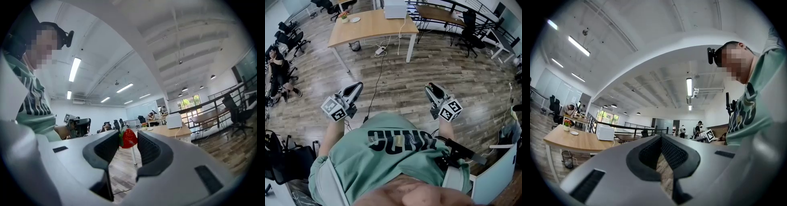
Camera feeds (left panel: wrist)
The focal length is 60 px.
Query: From the camera's point of view, is point x=154, y=85 or point x=122, y=96 farther away?
A: point x=154, y=85 B: point x=122, y=96
Result: B
Query: Estimate the real-world distance between point x=154, y=85 and point x=159, y=49.
A: 1.17 metres B: 2.58 metres C: 1.73 metres D: 3.83 metres
Result: D
Query: what depth is point x=177, y=53 at
A: 3.85 metres B: 2.19 metres C: 6.76 metres
Result: B
